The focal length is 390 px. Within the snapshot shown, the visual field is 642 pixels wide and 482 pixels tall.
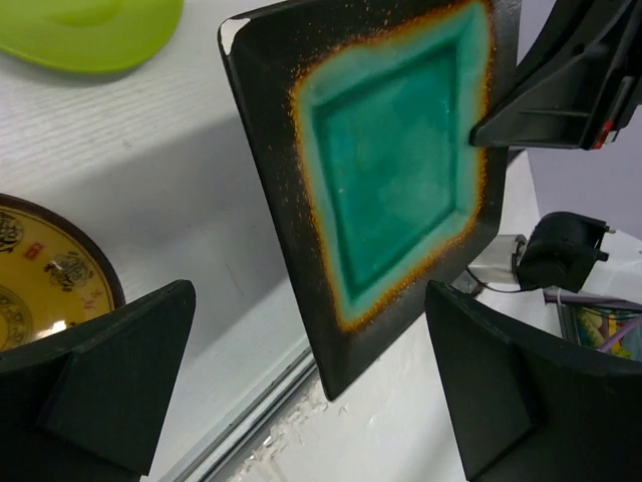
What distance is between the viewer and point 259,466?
1.062 feet

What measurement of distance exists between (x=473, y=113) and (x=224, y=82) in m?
0.18

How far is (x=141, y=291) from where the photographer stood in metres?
0.26

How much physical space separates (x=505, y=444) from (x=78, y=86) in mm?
274

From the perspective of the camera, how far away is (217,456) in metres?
0.30

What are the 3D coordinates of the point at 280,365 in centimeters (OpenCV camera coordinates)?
(-3.8, 10.4, 34.3)

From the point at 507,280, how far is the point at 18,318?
0.49 meters

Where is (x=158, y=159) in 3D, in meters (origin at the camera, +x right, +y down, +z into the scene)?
(-0.112, -0.059, 0.266)

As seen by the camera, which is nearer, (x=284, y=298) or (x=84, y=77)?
(x=84, y=77)

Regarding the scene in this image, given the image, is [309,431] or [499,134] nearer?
[499,134]

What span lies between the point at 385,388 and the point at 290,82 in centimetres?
37.5

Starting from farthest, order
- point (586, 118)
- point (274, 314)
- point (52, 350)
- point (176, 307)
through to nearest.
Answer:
1. point (274, 314)
2. point (586, 118)
3. point (176, 307)
4. point (52, 350)

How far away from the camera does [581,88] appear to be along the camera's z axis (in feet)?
0.84

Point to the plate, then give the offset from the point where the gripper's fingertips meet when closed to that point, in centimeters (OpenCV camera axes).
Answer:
(401,171), offset (5.0, -5.9, 7.5)

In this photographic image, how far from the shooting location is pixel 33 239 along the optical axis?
0.21 m

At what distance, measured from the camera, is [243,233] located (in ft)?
1.03

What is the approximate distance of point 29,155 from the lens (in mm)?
216

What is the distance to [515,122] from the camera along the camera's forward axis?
0.27 meters
